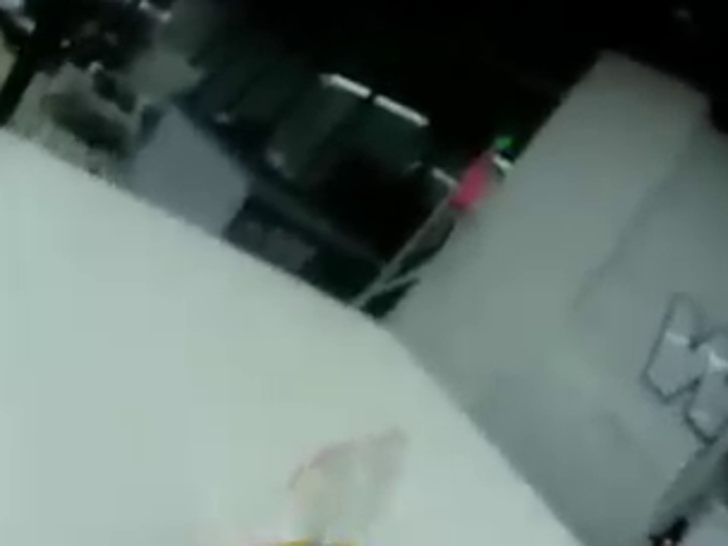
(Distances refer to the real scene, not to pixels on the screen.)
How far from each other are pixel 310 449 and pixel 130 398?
0.16 m

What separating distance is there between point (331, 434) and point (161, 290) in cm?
20.5

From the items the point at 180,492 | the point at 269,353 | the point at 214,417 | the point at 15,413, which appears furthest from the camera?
the point at 269,353

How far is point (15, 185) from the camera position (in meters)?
0.39

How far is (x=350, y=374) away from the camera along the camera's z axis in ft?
2.01

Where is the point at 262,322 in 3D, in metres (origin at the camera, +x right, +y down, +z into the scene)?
(-0.114, 0.055, 0.557)

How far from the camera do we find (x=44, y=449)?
188mm

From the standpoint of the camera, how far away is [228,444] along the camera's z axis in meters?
0.31

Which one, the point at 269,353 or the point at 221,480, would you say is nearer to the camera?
the point at 221,480

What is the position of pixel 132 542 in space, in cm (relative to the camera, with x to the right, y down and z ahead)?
(-9.9, 11.9, 18.1)

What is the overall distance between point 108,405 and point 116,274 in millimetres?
179

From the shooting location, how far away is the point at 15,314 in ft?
0.82

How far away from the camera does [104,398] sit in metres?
0.25

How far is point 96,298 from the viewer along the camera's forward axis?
1.115ft

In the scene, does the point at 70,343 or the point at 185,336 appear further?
the point at 185,336

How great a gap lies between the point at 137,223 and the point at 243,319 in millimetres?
178

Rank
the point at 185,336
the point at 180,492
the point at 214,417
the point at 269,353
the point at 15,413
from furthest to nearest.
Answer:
the point at 269,353 > the point at 185,336 > the point at 214,417 > the point at 180,492 > the point at 15,413

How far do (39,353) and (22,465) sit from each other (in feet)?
0.29

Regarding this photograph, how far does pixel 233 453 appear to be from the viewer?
30.1 centimetres

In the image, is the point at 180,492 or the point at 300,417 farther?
the point at 300,417

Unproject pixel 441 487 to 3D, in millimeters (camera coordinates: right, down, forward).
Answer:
(85, 219, 484)

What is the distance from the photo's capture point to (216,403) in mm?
340

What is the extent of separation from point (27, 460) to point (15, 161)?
0.40 meters
